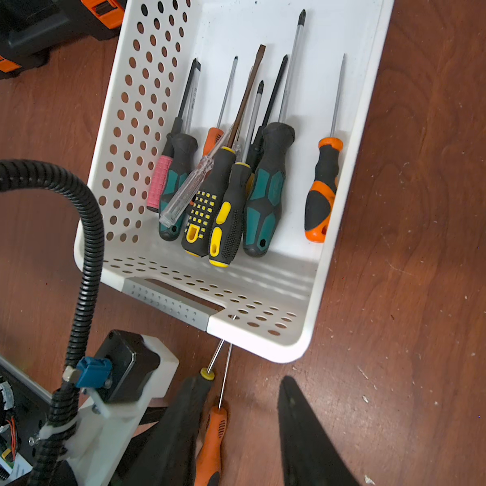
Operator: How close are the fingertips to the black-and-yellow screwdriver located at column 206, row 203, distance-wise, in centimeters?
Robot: About 16.7 cm from the black-and-yellow screwdriver located at column 206, row 203.
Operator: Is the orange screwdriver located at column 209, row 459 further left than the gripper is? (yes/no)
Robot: yes
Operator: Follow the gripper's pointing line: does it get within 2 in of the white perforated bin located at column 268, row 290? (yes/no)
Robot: no
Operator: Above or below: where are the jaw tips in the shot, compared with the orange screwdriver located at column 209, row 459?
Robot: In the shot, the jaw tips are above the orange screwdriver located at column 209, row 459.
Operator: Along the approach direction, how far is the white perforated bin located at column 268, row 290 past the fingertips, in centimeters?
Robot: It's 14.2 cm.
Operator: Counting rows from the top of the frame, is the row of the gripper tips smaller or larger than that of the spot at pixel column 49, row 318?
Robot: The row number is larger for the gripper tips.
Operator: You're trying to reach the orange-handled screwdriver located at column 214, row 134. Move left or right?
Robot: Hmm, left.
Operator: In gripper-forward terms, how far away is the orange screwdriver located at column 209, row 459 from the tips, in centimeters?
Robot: 7.3 cm or so.
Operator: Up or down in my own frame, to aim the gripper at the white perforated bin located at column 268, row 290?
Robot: In the tool frame, the vertical direction toward the white perforated bin located at column 268, row 290 is down.
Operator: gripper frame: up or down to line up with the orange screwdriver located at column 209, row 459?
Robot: In the tool frame, pointing straight at the orange screwdriver located at column 209, row 459 requires the gripper to move down.
